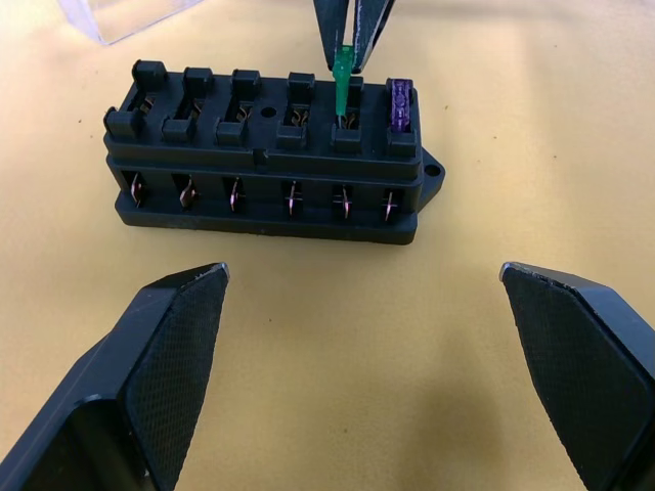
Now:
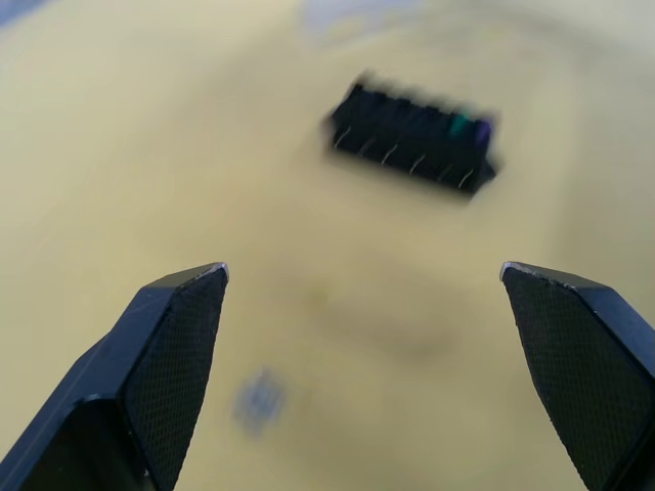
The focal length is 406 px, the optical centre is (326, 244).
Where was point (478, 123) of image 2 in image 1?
[393, 83]
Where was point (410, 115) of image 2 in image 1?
[263, 99]
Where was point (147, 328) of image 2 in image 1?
on the gripper
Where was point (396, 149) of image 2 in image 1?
[252, 170]
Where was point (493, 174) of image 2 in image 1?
[439, 169]
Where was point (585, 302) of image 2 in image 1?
on the gripper
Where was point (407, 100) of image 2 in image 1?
[250, 73]
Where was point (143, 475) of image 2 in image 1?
on the gripper
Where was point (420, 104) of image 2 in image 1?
[276, 75]
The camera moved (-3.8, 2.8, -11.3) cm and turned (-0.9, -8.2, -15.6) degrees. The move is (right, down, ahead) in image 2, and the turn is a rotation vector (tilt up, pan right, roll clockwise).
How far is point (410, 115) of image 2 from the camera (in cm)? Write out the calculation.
Same point in image 1: (263, 99)
Lens distortion: small
Without the rotation = (263, 99) rotated by (0.9, 8.2, 15.6) degrees = (363, 89)
Disparity in x = 363 - 410 = -47 px
Pixels from centre = 363 - 326 = 37 px
Depth = (focal length × move right - pixels from centre × move ahead) / disparity = (406 × (-3.8) - 37 × (-11.3)) / (-47) = (-1542.8 - (-418.1)) / (-47) = -1124.7 / (-47) = 23.9 cm
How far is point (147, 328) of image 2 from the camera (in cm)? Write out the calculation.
Same point in image 1: it moves with the camera, so can't triangulate
Depth ≈ 6.4 cm
